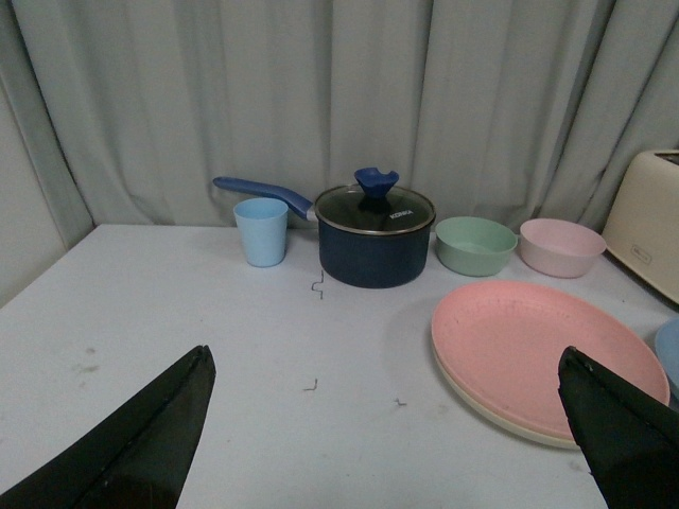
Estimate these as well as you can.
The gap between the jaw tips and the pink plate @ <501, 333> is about 17 inches.
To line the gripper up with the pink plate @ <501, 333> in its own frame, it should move 7 inches to the right and 10 inches down.
